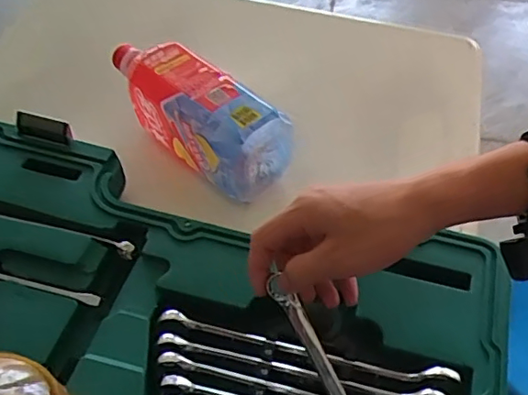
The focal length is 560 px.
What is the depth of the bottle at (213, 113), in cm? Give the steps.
Opposite edges: (116, 47), (282, 175)
Physical size ≈ 20.9 cm
Apparent size = √((282 - 116)² + (175 - 47)²) = 210 px
Depth = focal length × physical size / apparent size = 560 × 20.9 / 210 = 55.7 cm
